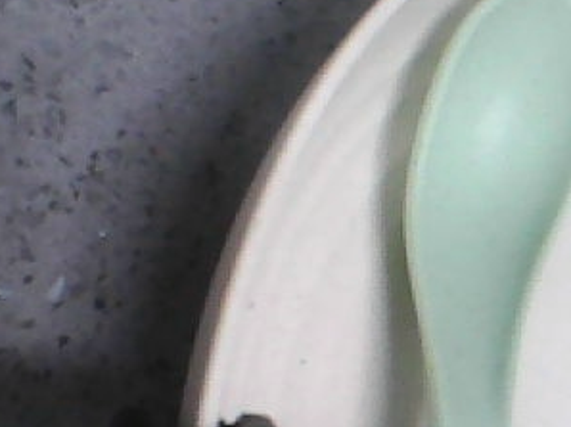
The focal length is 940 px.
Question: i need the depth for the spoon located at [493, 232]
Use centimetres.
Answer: 18 cm

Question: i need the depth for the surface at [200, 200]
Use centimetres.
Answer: 16 cm

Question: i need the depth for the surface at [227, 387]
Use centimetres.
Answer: 14 cm

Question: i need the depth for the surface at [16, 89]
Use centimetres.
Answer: 14 cm

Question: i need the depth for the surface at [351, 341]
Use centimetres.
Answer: 16 cm

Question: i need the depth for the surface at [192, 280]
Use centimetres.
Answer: 15 cm

